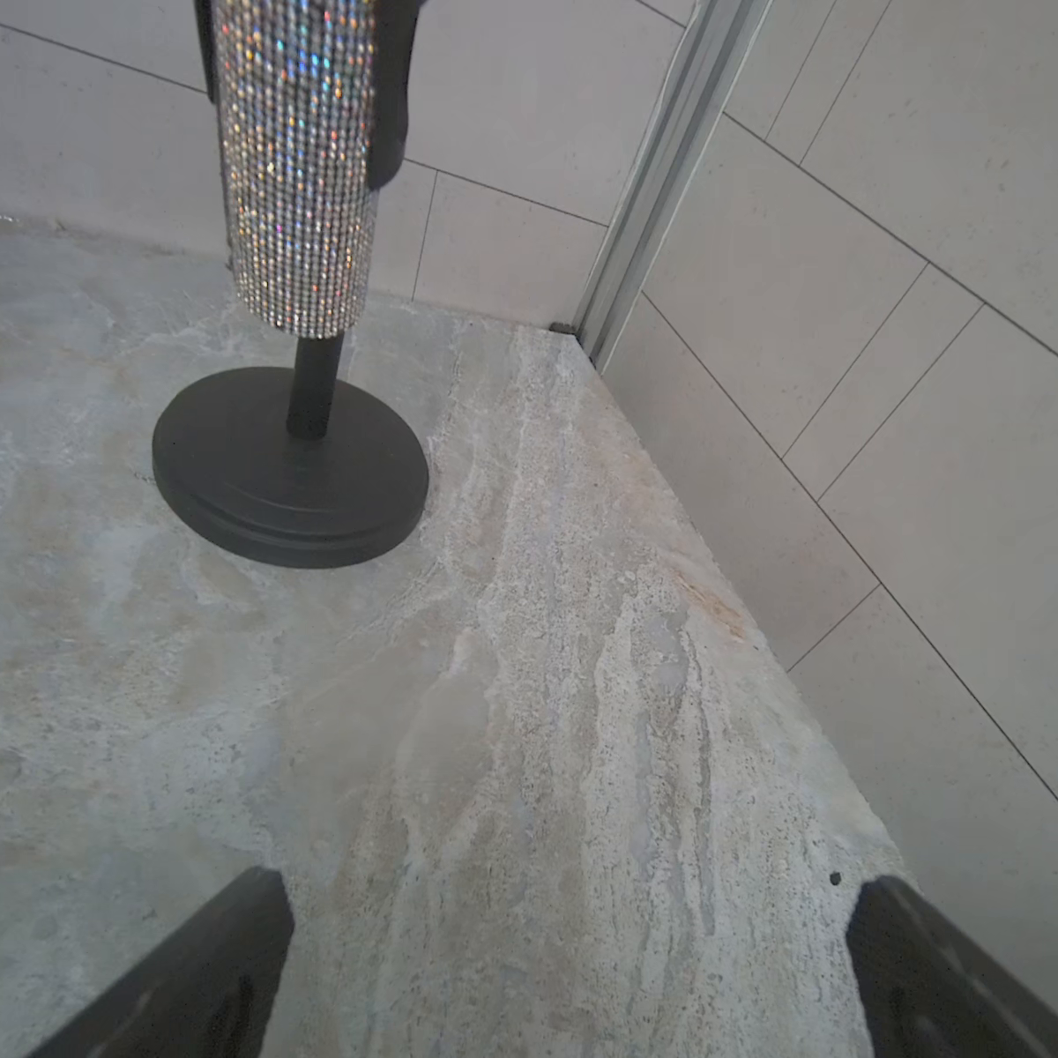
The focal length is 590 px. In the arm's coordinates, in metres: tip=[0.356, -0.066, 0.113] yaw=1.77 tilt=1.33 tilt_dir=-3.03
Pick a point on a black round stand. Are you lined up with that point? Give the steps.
Black round stand: pixel (289, 465)
Going straight down, the gripper lands at: (439, 1055)
Error right in the image: about -0.102 m
Error up in the image: about 0.178 m
Image right, in the arm's axes = (cos(yaw), sin(yaw)) = (cos(1.77), sin(1.77)) = (-0.198, 0.980)
Image up, in the arm's axes = (-sin(yaw), cos(yaw)) = (-0.980, -0.198)
Move = error right * image right + error up * image up = -0.102 * (-0.198, 0.980) + 0.178 * (-0.980, -0.198) = (-0.154, -0.135) m
Goal = tip + move = (0.356, -0.066) + (-0.154, -0.135) = (0.202, -0.201) m
Distance to move = sqrt((-0.154)^2 + (-0.135)^2) = 0.205 m
Lined up (within 0.02 m)? 0.205 >= 0.02, so no
